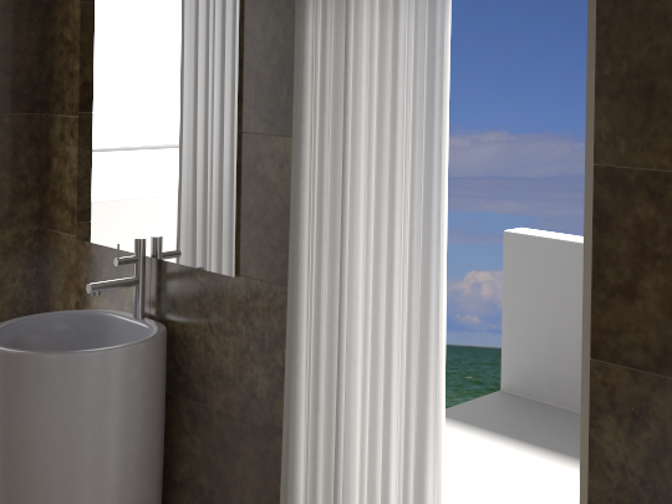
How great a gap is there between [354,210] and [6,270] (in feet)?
4.97

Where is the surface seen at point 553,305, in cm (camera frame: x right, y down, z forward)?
(105, 25, 524)

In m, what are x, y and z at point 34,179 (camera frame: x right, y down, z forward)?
(-0.94, -0.23, 3.47)

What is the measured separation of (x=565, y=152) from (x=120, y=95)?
13.8m

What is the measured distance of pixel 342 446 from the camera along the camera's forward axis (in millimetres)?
2488

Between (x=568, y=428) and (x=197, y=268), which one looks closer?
(x=197, y=268)

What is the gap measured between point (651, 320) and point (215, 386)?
1317 mm

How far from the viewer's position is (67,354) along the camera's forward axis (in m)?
2.71

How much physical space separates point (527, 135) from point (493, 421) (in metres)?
11.7

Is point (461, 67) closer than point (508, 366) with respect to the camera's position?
No

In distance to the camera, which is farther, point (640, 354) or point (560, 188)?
point (560, 188)

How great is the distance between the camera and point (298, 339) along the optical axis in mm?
2550

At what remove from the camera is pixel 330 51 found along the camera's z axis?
2394 mm

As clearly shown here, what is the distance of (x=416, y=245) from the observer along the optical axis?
226 centimetres

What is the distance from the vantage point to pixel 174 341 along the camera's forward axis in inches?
118

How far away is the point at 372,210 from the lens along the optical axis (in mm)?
2354

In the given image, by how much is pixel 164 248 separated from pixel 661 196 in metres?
1.53

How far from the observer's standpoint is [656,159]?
185 centimetres

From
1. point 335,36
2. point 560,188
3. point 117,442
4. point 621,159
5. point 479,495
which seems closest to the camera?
point 621,159

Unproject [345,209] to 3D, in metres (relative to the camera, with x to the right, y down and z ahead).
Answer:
(0.02, -0.09, 2.40)

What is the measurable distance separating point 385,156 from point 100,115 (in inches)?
46.7

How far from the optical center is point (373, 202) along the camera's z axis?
235 centimetres

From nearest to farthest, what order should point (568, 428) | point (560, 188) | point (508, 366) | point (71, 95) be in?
point (71, 95), point (568, 428), point (508, 366), point (560, 188)
